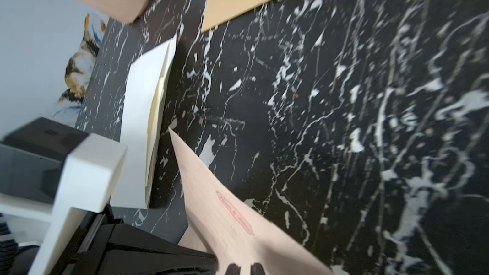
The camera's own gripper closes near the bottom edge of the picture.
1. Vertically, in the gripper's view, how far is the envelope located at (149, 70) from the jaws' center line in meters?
up: 0.052 metres
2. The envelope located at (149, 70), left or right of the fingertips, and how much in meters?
left: 0.144 metres
